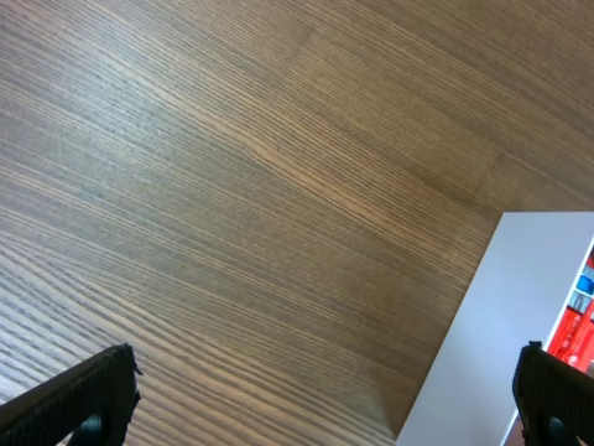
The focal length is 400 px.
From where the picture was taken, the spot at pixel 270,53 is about 27.6 cm away.
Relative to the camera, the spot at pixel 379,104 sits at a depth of 28.4 cm.
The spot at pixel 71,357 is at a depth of 26.5 cm.
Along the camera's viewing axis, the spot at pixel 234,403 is 27.6 cm out.
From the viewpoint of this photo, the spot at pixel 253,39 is 27.4 cm away.
